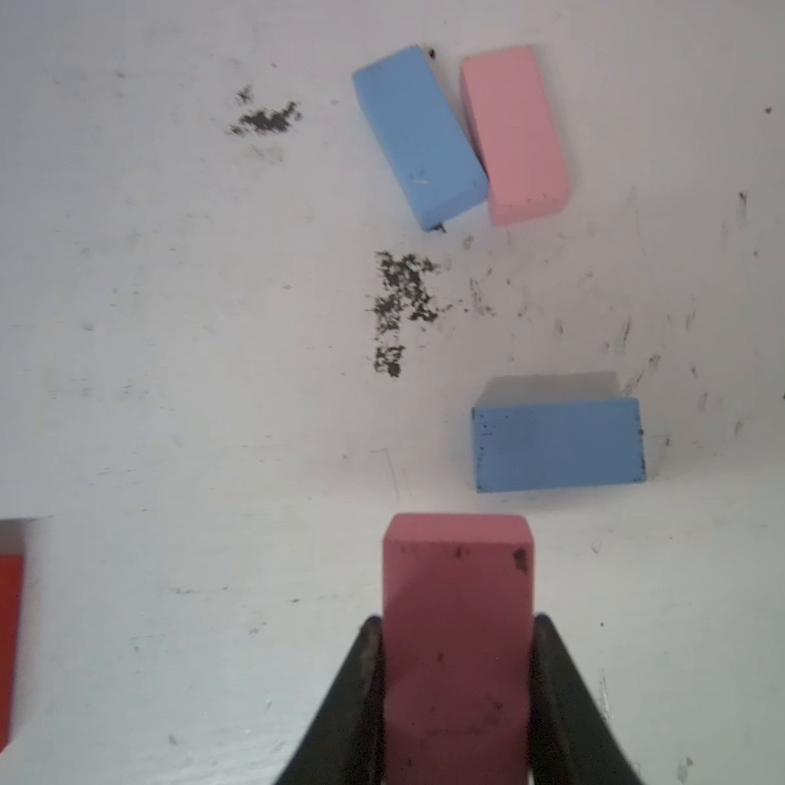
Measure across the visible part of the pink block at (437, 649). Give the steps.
Actual span ≈ 2.8 cm
Opposite edges: (384, 649), (529, 650)
Span in pixels = √((529 - 384)² + (650 - 649)²) = 145 px
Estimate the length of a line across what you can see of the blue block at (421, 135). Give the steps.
Actual span ≈ 3.0 cm
Opposite edges: (384, 154), (456, 119)
Span in pixels = √((456 - 384)² + (154 - 119)²) = 80 px
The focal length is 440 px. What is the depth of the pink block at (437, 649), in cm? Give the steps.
Distance from the camera = focal length × actual span / span in pixels = 440 × 2.8 / 145 = 8.5 cm
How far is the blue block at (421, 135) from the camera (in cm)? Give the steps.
Distance from the camera = focal length × actual span / span in pixels = 440 × 3.0 / 80 = 16.5 cm
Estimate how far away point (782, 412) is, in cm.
17.4
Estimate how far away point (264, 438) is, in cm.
16.7
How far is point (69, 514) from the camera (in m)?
0.161
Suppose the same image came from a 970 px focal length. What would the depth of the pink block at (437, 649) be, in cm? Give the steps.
Distance from the camera = focal length × actual span / span in pixels = 970 × 2.8 / 145 = 18.7 cm
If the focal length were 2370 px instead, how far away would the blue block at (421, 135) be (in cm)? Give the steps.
Distance from the camera = focal length × actual span / span in pixels = 2370 × 3.0 / 80 = 88.9 cm
